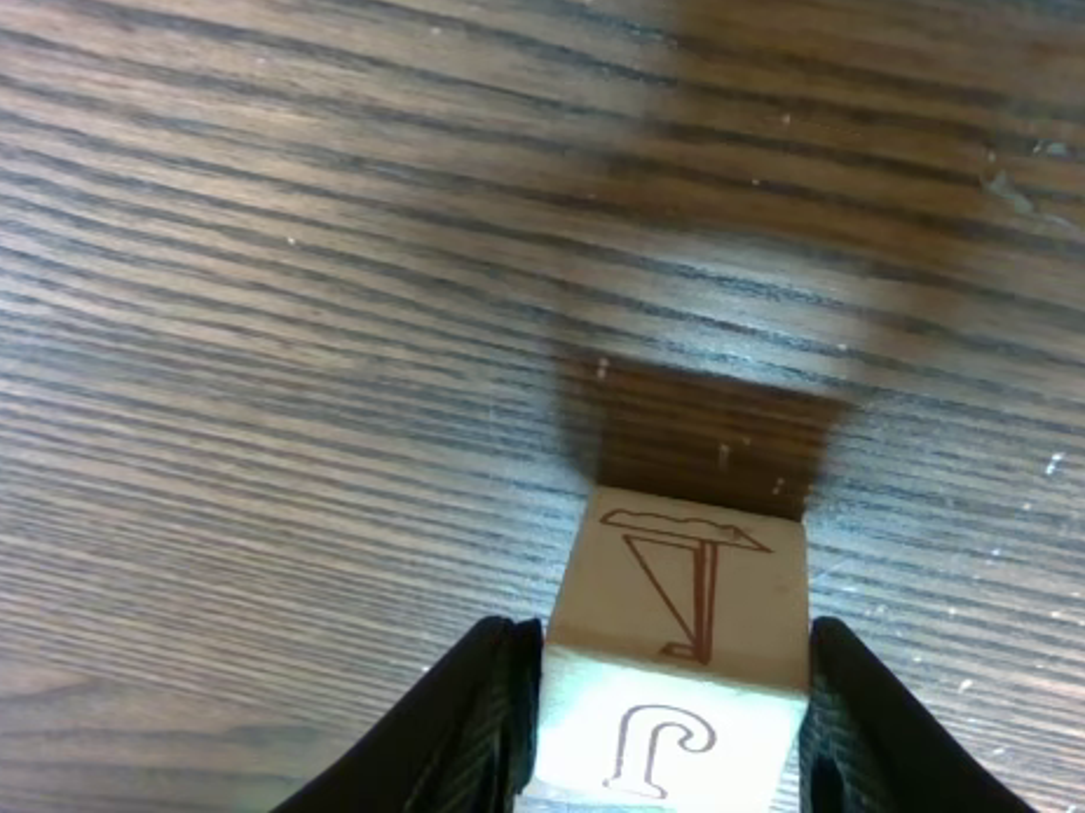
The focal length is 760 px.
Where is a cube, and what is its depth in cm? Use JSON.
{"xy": [673, 661], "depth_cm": 8.3}
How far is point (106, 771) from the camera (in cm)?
18.3
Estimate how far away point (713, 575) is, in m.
0.094
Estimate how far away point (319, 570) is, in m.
0.130
